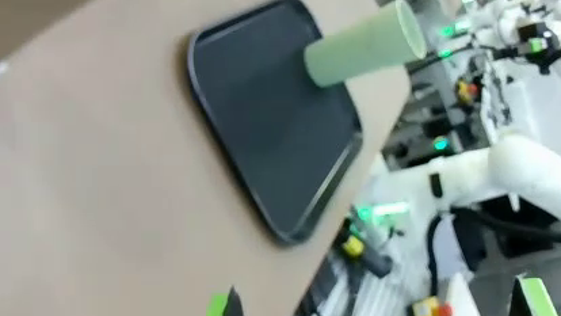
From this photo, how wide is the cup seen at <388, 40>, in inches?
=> about 3 inches
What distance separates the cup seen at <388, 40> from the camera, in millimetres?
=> about 650 millimetres
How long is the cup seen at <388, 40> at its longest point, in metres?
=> about 0.17 metres
